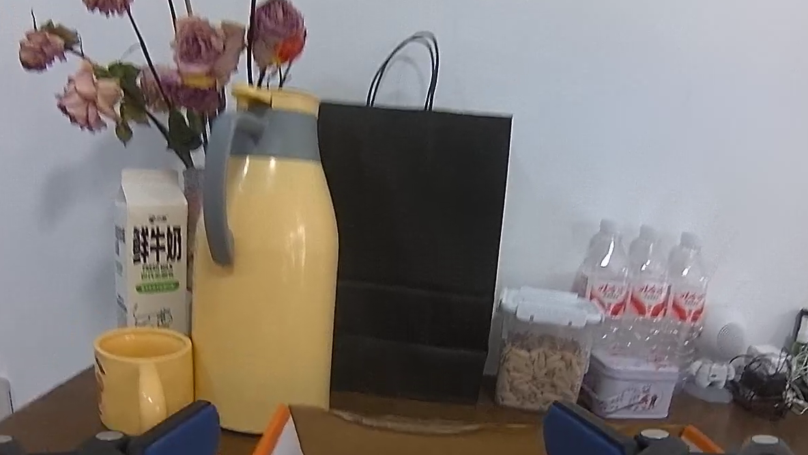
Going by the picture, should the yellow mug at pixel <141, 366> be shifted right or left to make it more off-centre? left
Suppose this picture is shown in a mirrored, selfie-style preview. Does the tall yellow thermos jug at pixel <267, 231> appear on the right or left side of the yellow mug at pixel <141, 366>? left
